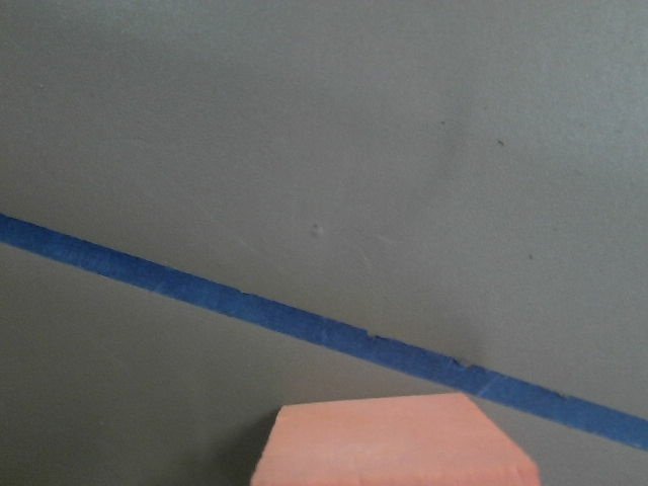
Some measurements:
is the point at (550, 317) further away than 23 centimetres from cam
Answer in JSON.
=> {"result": false}
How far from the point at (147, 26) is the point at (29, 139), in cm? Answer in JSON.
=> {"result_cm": 5.9}
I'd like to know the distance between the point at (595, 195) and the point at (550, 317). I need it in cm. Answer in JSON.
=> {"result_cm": 4.5}
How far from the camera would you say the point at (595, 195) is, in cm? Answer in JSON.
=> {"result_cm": 16.4}
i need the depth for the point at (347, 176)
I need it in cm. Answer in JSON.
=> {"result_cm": 16.7}
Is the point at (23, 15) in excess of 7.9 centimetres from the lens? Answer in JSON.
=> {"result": true}
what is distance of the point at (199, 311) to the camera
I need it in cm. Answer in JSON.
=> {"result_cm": 16.5}
